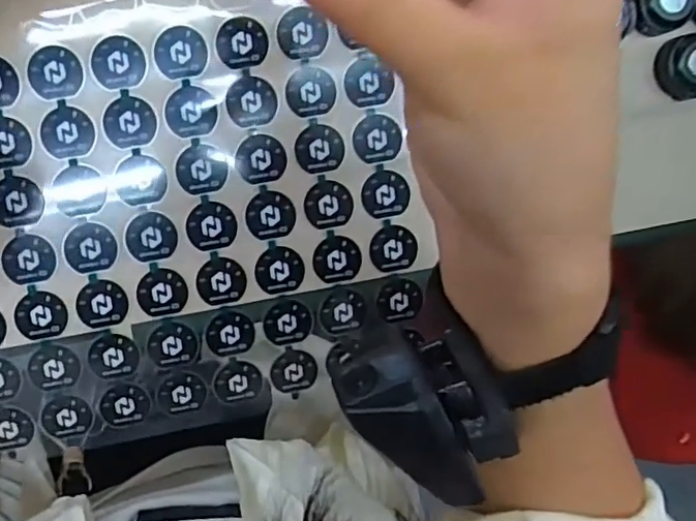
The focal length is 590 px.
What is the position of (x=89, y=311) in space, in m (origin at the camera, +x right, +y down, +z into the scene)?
(-0.123, 0.024, 0.262)

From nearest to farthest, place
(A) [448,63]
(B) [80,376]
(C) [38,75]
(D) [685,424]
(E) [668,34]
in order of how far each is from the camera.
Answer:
(A) [448,63] < (C) [38,75] < (B) [80,376] < (E) [668,34] < (D) [685,424]

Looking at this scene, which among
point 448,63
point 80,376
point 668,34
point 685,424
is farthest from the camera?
point 685,424

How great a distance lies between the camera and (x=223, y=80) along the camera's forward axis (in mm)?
268

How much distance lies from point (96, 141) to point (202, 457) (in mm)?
188

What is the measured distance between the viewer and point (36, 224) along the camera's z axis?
0.25 m

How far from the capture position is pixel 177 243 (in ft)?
0.89

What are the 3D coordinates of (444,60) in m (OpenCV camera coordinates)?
(0.019, -0.043, 0.133)

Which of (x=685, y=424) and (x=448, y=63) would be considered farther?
(x=685, y=424)

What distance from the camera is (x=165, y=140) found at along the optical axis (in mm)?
263

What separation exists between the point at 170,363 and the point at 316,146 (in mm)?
129

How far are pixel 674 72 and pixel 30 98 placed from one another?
313mm

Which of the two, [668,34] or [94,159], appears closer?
[94,159]

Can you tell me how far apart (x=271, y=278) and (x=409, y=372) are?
4.73 inches

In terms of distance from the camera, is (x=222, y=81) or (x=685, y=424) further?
(x=685, y=424)

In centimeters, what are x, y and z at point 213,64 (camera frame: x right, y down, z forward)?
(-6.4, -9.2, 26.5)

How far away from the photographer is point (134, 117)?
0.844 feet

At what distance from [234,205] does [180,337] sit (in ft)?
0.23

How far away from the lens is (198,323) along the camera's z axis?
280 millimetres

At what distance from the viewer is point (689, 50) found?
326mm

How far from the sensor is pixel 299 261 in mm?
289

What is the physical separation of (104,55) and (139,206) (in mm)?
71

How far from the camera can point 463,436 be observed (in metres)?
0.19
